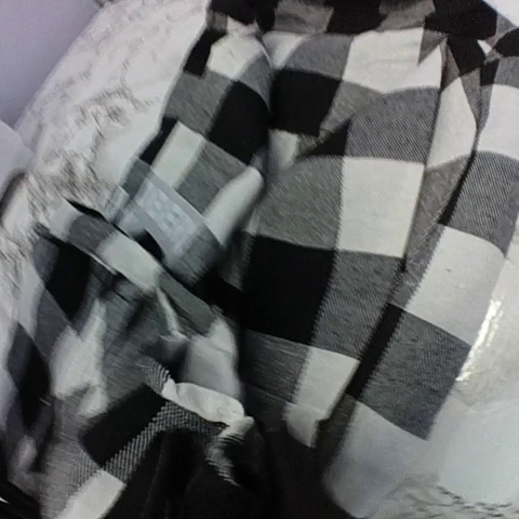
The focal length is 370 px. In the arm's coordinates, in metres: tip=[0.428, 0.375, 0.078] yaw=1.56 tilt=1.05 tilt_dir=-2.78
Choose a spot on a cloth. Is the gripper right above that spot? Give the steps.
Cloth: at (201, 368)
Where the gripper would land: (214, 445)
Offset right in the image ~ -0.022 m
Offset up in the image ~ 0.029 m
Image right, in the arm's axes = (cos(yaw), sin(yaw)) = (cos(1.56), sin(1.56)) = (0.011, 1.000)
Image up, in the arm's axes = (-sin(yaw), cos(yaw)) = (-1.000, 0.011)
Move = offset right * image right + offset up * image up = -0.022 * (0.011, 1.000) + 0.029 * (-1.000, 0.011) = (-0.029, -0.022) m
Target = tip + move = (0.428, 0.375) + (-0.029, -0.022) = (0.399, 0.353) m
Distance to move = sqrt((-0.029)**2 + (-0.022)**2) = 0.036 m
Lined up (within 0.02 m)? 0.036 >= 0.02, so no
